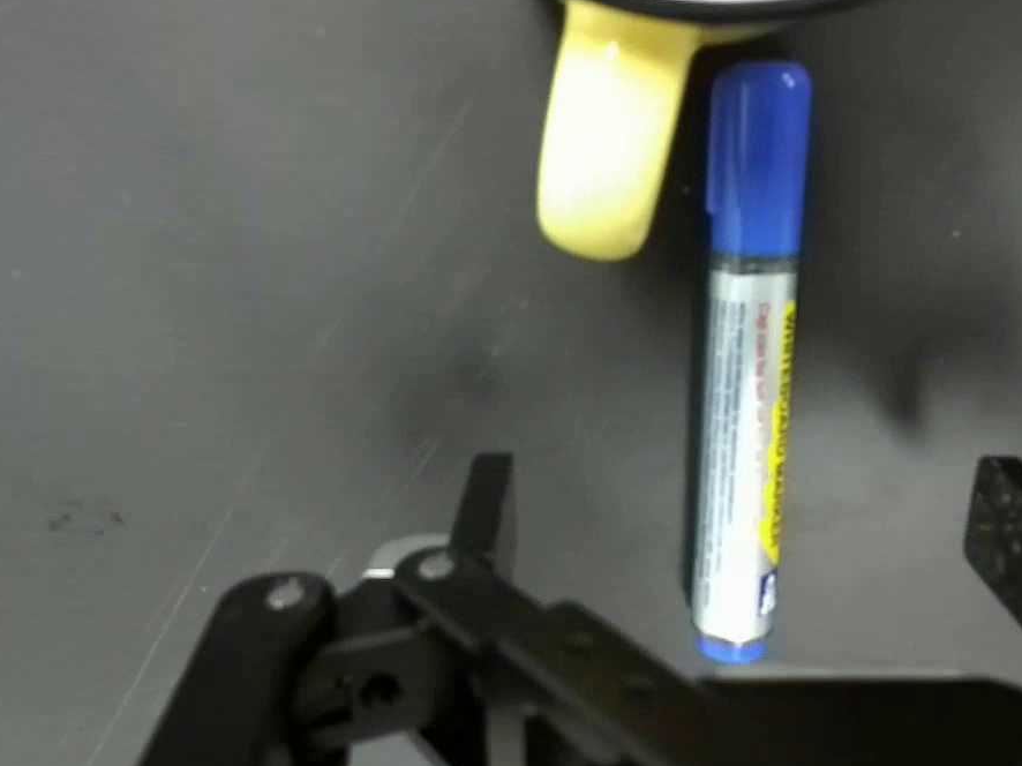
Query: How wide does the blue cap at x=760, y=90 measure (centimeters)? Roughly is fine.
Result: 2
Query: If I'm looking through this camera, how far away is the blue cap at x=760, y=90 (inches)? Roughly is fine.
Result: 6
